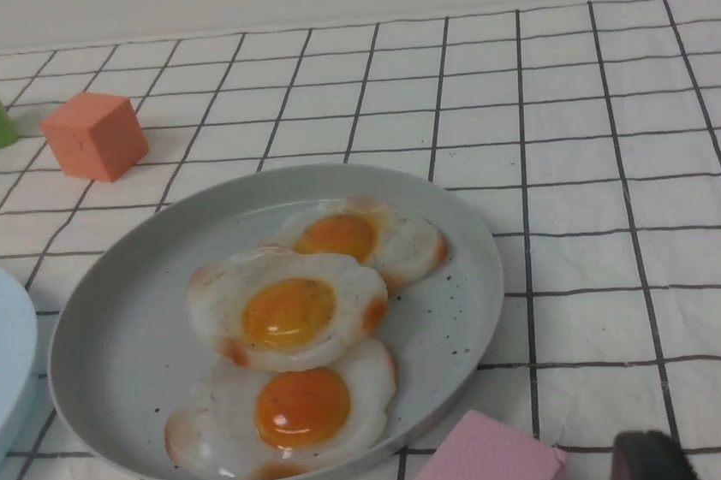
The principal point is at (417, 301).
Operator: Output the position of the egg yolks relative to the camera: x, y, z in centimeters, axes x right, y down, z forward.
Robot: -5.3, 0.4, 31.8
